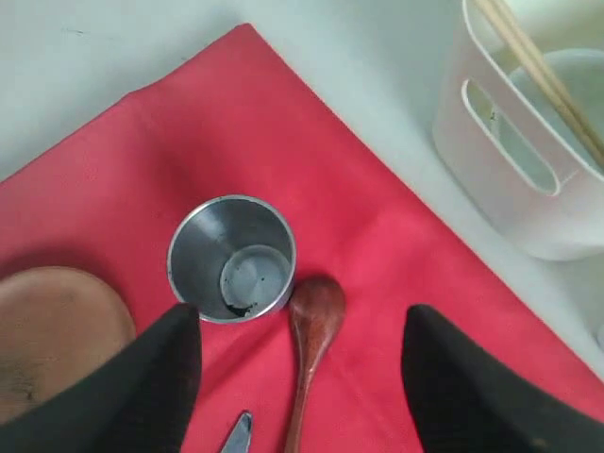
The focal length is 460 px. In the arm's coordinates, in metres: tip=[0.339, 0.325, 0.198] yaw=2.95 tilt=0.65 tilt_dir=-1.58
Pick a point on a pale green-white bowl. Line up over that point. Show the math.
Pale green-white bowl: pixel (576, 76)
Where the gripper would land: (336, 342)
Offset right in the image ≈ 0.170 m
Offset up in the image ≈ 0.185 m
Image right, in the arm's axes = (cos(yaw), sin(yaw)) = (cos(2.95), sin(2.95)) = (-0.982, 0.190)
Image up, in the arm's axes = (-sin(yaw), cos(yaw)) = (-0.190, -0.982)
Move = offset right · image right + offset up · image up = 0.170 · (-0.982, 0.190) + 0.185 · (-0.190, -0.982) = (-0.202, -0.149) m
Goal = tip + move = (0.339, 0.325) + (-0.202, -0.149) = (0.137, 0.176) m
Distance to move = √((-0.202)² + (-0.149)²) = 0.251 m
Lined up already (within 0.02 m)? 0.251 ≥ 0.02, so no
